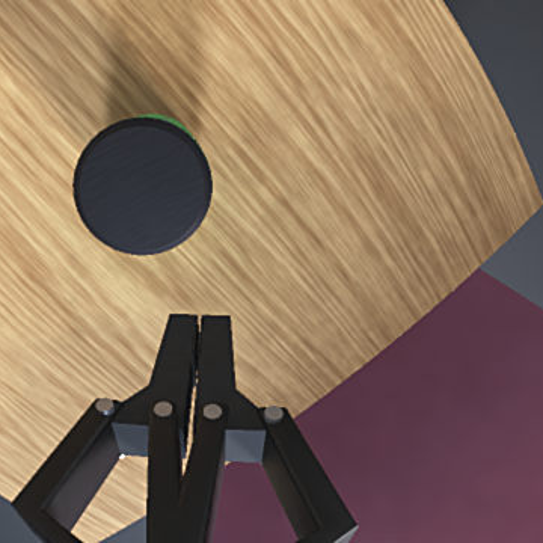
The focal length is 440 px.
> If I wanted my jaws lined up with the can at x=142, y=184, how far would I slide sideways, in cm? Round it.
left: 3
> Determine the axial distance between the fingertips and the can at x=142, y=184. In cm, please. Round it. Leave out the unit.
8
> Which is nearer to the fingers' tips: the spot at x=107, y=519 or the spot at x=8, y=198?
spot at x=8, y=198
